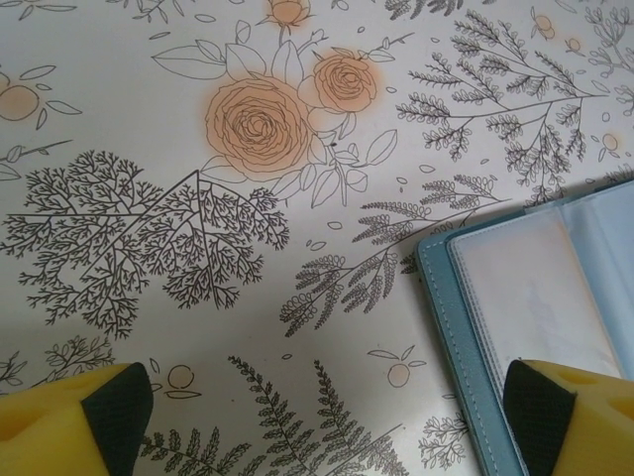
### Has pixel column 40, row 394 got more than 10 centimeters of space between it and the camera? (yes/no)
No

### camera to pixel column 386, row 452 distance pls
Estimated at 13.0 centimeters.

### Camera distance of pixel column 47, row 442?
About 6.1 centimeters from the camera.

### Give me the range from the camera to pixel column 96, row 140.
12.7 centimeters or so.

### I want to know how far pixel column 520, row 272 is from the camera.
It's roughly 14.7 centimeters from the lens.

